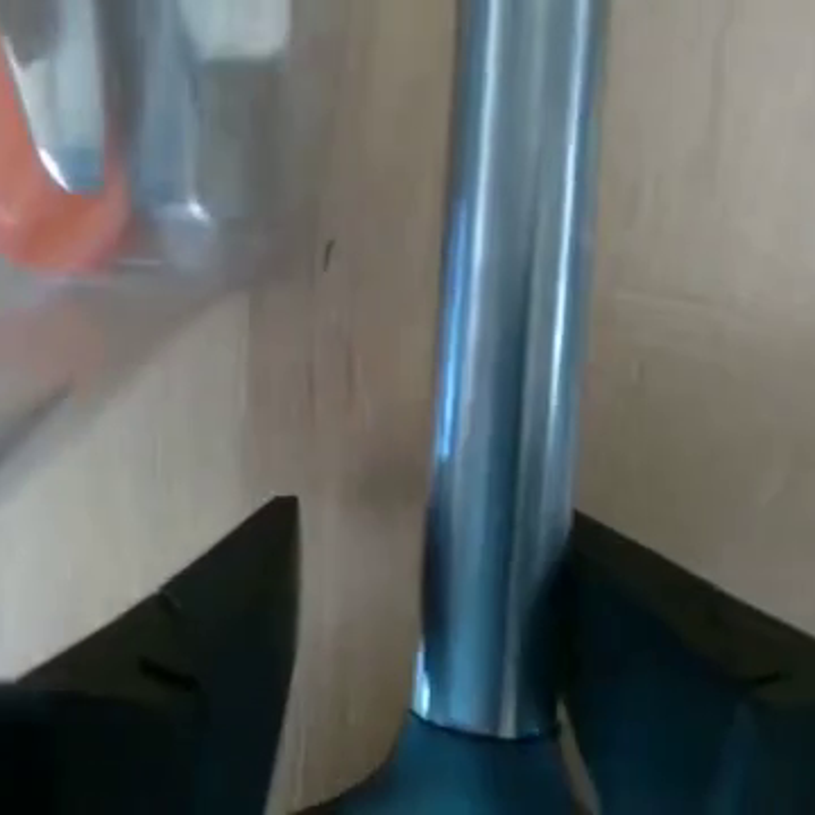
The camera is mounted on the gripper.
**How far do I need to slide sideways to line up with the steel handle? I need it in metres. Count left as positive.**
-0.006

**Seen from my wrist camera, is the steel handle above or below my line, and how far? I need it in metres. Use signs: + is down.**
-0.031

